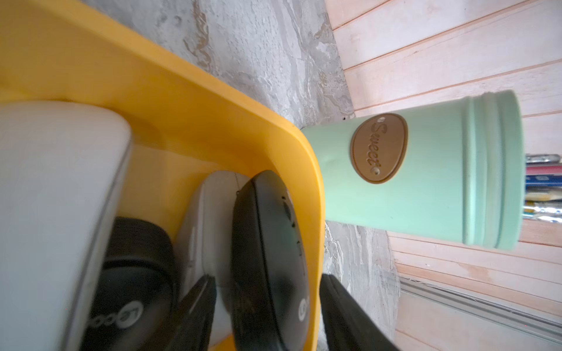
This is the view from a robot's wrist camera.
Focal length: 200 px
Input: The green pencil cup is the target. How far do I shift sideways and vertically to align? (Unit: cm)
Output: right 10.6, up 2.8
